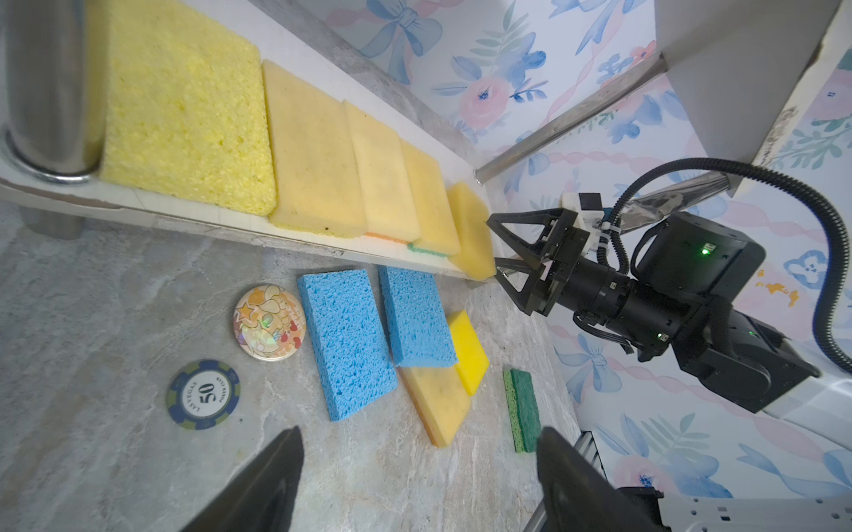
Find: distance between gripper tips and the blue poker chip.

172 millimeters.

Find: distance between gripper tips and the yellow sponge at column 187, row 135.

185 millimeters.

